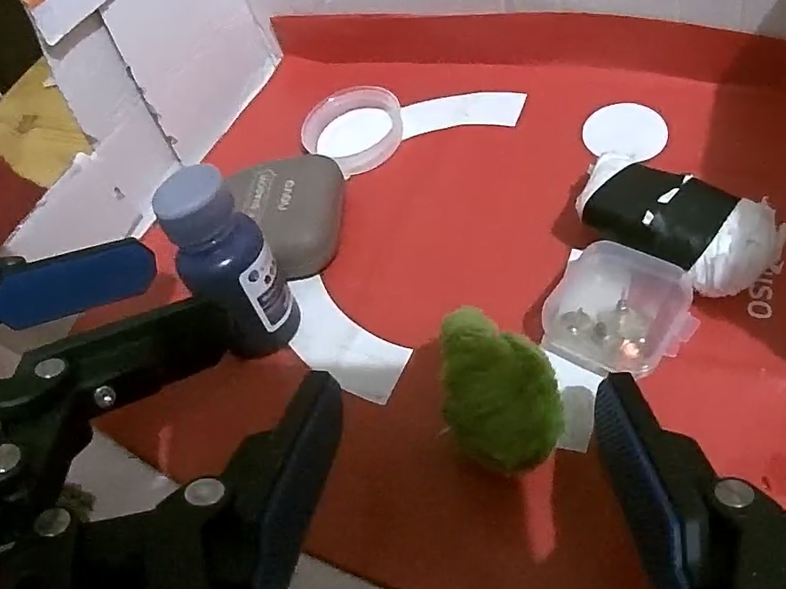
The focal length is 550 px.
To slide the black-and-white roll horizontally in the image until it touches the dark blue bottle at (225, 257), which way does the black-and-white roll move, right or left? left
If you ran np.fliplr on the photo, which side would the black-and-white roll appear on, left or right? left
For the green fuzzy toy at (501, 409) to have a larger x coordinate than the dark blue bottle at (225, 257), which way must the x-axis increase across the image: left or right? right
